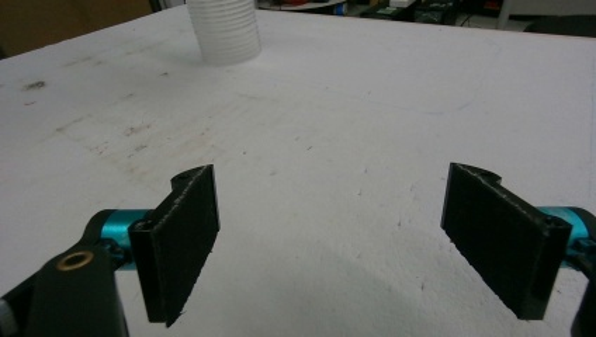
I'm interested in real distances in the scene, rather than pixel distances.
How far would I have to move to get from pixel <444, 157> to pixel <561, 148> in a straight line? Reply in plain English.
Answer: The distance separating pixel <444, 157> and pixel <561, 148> is roughly 6.8 cm.
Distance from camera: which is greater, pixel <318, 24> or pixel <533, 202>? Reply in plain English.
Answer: Of pixel <318, 24> and pixel <533, 202>, the more distant from the viewpoint is pixel <318, 24>.
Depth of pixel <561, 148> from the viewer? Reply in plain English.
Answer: The distance from the camera to pixel <561, 148> comes out to 18.1 cm.
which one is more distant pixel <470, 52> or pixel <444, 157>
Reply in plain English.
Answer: Depth comparison of pixel <470, 52> and pixel <444, 157>: the farther is pixel <470, 52>.
